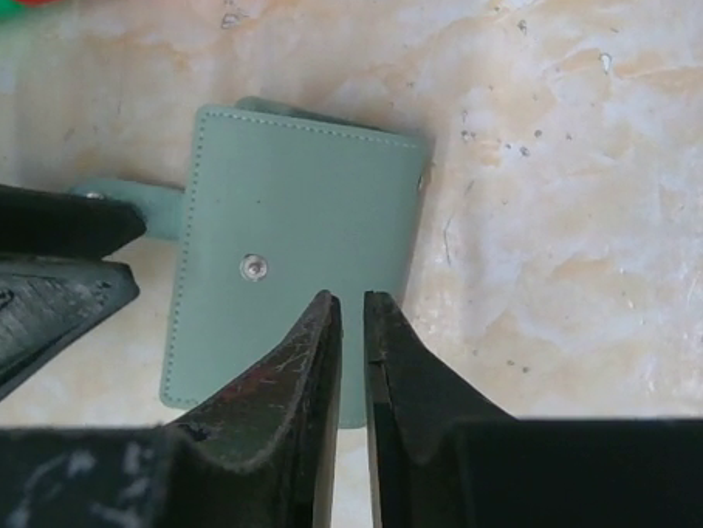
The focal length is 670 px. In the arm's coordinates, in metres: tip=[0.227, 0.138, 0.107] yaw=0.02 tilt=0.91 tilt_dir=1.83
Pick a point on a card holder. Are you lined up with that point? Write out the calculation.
Card holder: pixel (287, 198)
Where the gripper would land if lowered vertically: (435, 269)
Gap right in the picture ≈ -0.045 m
Gap up in the picture ≈ 0.025 m
Picture right, in the arm's axes = (cos(yaw), sin(yaw)) = (cos(0.02), sin(0.02)) = (1.000, 0.020)
Picture up, in the arm's axes = (-sin(yaw), cos(yaw)) = (-0.020, 1.000)
Move = gap right × picture right + gap up × picture up = -0.045 × (1.000, 0.020) + 0.025 × (-0.020, 1.000) = (-0.045, 0.024) m
Goal = tip + move = (0.227, 0.138) + (-0.045, 0.024) = (0.182, 0.162) m
Length of the move = √((-0.045)² + 0.024²) = 0.051 m
Lined up (within 0.02 m)? 0.051 ≥ 0.02, so no
